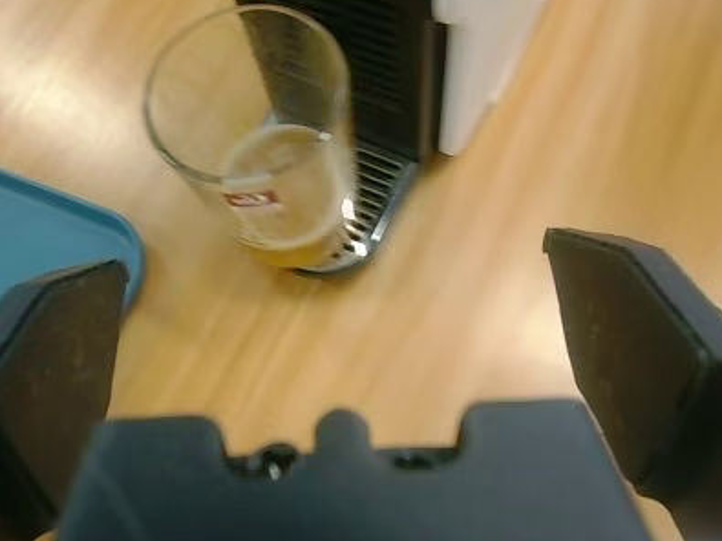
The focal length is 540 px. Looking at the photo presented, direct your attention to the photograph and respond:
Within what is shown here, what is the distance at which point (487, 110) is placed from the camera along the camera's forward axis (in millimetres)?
306

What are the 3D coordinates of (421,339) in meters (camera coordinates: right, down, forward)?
(0.029, 0.033, 0.260)

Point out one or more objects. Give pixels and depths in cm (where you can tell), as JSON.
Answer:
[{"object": "glass", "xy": [258, 137]}, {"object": "coffee", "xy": [287, 218], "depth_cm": 20.5}]

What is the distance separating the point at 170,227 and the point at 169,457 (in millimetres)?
259

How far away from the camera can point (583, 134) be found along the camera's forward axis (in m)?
0.296

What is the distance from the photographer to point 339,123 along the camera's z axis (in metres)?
0.189

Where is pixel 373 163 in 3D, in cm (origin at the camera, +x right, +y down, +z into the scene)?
(0.6, -5.2, 26.9)

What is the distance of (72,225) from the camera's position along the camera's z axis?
0.295m

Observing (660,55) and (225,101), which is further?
(660,55)

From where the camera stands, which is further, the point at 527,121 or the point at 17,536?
the point at 527,121

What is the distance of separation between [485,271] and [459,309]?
0.078 ft

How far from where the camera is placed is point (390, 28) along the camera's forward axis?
7.88 inches

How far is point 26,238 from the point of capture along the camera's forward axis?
29.4 cm

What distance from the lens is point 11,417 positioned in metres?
0.073

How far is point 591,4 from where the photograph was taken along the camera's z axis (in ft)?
1.074

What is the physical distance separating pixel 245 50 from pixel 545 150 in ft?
0.538

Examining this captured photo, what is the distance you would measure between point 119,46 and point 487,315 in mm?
280

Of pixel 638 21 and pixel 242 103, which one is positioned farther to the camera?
pixel 638 21
